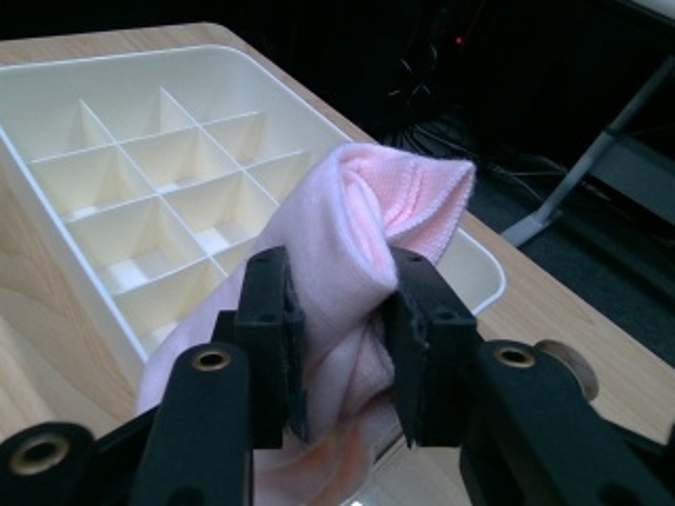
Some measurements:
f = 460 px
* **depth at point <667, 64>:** 116 cm
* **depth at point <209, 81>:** 37 cm
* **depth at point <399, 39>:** 150 cm
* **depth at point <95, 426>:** 22 cm
